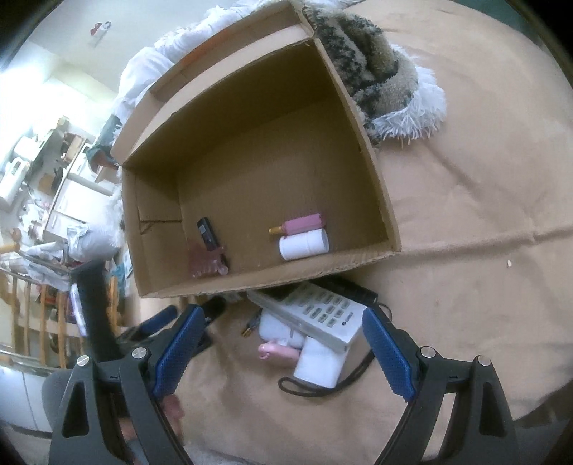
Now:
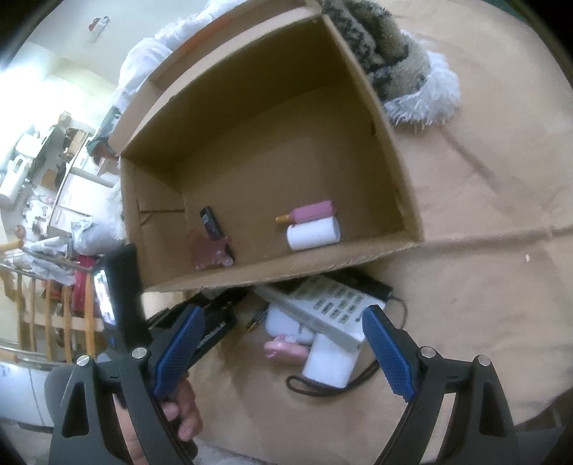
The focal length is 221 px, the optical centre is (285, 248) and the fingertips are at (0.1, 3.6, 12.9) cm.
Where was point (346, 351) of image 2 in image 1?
[335, 352]
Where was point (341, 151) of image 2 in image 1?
[330, 167]
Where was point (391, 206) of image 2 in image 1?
[376, 219]
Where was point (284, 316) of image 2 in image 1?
[276, 321]
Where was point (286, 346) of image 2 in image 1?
[278, 349]
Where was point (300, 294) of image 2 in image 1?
[291, 300]
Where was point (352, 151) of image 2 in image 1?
[341, 166]
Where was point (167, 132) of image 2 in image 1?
[168, 145]
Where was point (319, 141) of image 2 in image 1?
[311, 156]
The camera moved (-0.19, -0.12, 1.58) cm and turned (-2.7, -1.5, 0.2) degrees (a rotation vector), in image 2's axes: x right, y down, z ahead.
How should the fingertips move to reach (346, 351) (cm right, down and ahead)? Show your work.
Same point in image 1: (335, 352)
Lens distortion: large, but it mostly cancels out here
With the camera's turn undone = (335, 352) rotated by (2.7, 1.5, -0.2) degrees = (340, 340)
Disparity in y = 340 - 351 = -11 px
Pixels from centre = 340 - 248 = 92 px
Depth = (focal length * move down - pixels from centre * move ahead) / disparity = (221 * (-0.12) - 92 * 1.58) / (-11) = (-26.52 - 145.36) / (-11) = -171.88 / (-11) = 15.6 cm
Right of the camera ≈ 4.9 cm
Down from the camera ≈ 8.1 cm
From the fingertips = (right, down, depth) - fingertips = (4.9, 8.1, 15.6) - (0.1, 3.6, 12.9) = (4.8, 4.5, 2.7) cm
Between the fingers? no
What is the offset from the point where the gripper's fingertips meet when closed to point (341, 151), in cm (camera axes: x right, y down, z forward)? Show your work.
Same point in image 1: (330, 167)
Lens distortion: small
With the camera's turn undone = (330, 167) rotated by (2.7, 1.5, -0.2) degrees = (337, 154)
Disparity in x = 337 - 341 = -4 px, too small to triangulate
Estimated depth ≈ 20.4 cm
Right of the camera ≈ 5.7 cm
Down from the camera ≈ -9.8 cm
From the fingertips = (right, down, depth) - fingertips = (5.7, -9.8, 20.4) - (0.1, 3.6, 12.9) = (5.6, -13.4, 7.5) cm
Between the fingers? no
